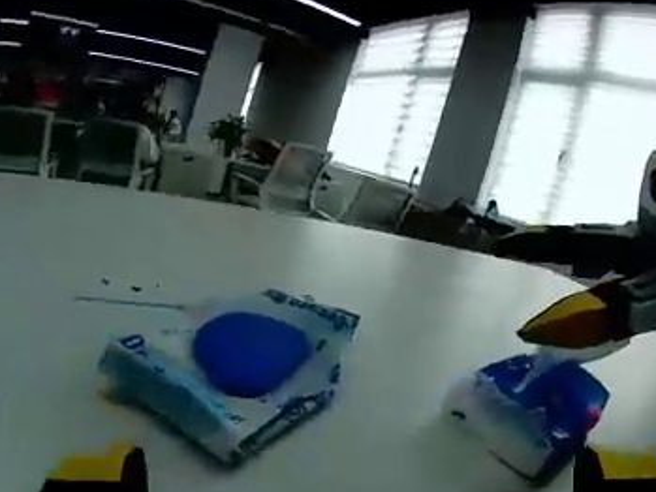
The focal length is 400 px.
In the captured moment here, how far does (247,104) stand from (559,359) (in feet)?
19.60

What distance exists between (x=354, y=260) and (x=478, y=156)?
2.39m

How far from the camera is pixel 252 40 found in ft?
17.36

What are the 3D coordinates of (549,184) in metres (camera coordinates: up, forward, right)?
(0.422, 2.290, 1.445)

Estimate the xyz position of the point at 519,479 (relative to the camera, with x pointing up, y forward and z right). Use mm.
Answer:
(-157, 208, 125)

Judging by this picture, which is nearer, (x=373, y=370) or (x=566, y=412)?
(x=566, y=412)

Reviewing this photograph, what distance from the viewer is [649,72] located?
5.366ft

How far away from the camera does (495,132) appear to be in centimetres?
263.8

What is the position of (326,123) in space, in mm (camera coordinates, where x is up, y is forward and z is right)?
(1510, 4704, -43)

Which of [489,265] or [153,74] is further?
[153,74]

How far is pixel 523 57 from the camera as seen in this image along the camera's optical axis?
250.1 cm

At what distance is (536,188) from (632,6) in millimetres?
1520

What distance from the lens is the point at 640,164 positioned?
1.72 m

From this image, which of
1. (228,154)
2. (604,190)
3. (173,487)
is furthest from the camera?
(228,154)

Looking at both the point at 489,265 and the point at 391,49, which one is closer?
the point at 489,265

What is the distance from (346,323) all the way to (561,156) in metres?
2.48

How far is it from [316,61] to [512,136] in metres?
3.53

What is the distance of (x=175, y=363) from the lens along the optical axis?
0.23 meters

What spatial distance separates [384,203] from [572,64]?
1698 millimetres

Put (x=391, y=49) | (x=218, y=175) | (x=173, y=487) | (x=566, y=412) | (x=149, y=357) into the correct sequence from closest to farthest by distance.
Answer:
(x=173, y=487)
(x=149, y=357)
(x=566, y=412)
(x=218, y=175)
(x=391, y=49)

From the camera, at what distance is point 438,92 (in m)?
3.28

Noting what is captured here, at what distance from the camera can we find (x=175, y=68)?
16.417 feet

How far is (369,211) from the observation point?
2.52 metres
